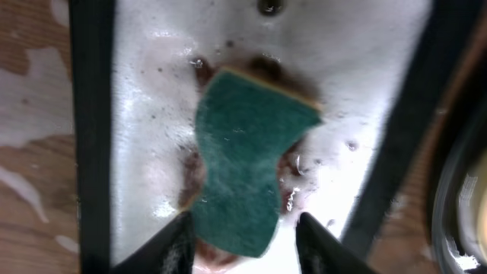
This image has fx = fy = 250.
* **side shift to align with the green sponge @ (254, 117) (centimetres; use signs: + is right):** 0.6
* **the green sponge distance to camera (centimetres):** 14.3
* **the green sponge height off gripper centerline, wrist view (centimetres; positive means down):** -2.0
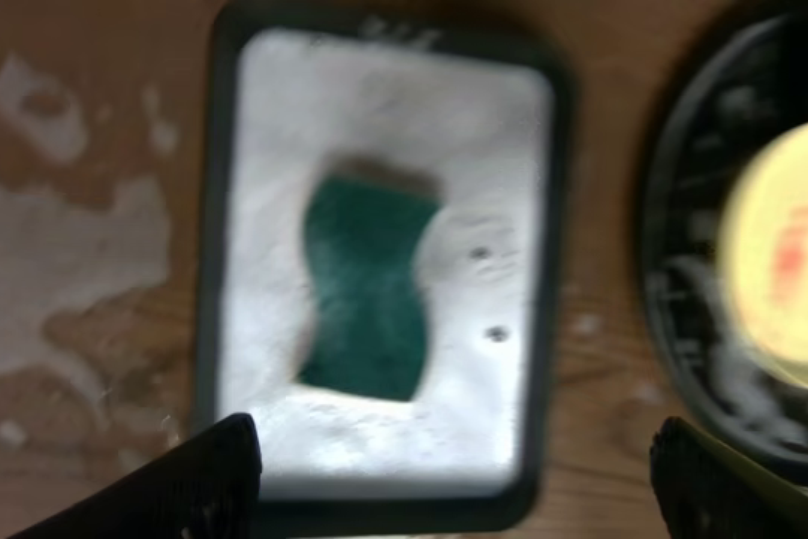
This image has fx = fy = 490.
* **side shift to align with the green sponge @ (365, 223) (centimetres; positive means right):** -4.8
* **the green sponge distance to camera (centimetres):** 25.8
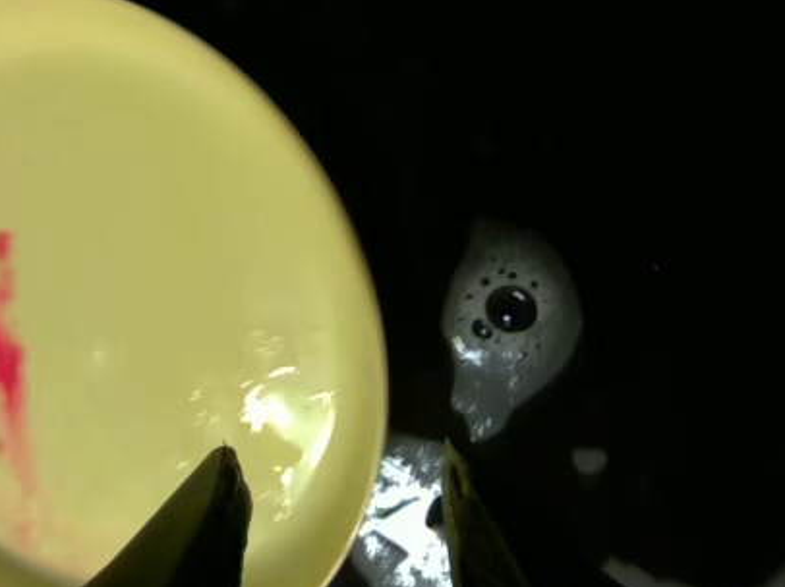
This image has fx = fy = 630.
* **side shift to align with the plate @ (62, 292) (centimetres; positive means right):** -7.3
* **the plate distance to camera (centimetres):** 17.4
